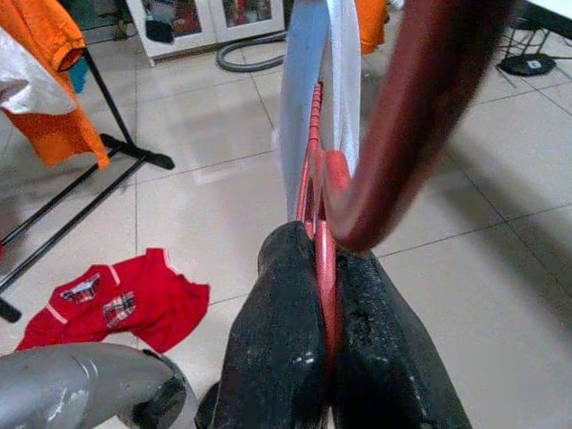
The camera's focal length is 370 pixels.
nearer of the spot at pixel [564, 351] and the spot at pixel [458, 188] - The spot at pixel [564, 351].
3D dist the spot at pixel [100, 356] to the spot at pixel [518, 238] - 98.9cm.
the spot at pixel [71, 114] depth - 101.0cm.
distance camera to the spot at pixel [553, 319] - 85.2cm.
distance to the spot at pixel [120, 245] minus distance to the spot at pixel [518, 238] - 14.5cm.
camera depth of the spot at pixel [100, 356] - 40.4cm.
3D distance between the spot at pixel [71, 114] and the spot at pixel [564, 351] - 135.8cm.
